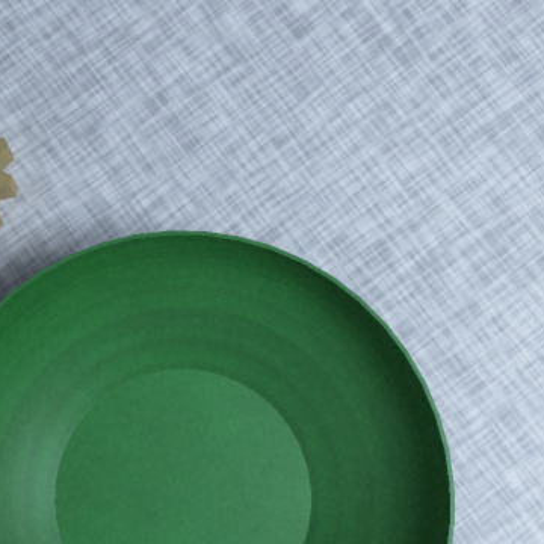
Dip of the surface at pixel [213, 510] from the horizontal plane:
0 degrees
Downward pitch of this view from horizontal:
80 degrees
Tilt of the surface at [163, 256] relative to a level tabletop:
58 degrees
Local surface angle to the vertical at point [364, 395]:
51 degrees
